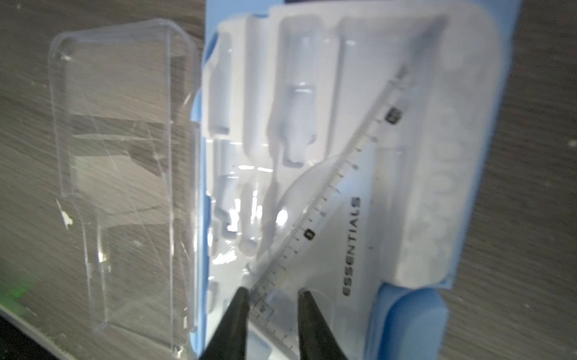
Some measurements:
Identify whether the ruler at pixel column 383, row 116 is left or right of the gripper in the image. right
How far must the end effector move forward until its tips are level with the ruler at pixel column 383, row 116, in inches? 0.2
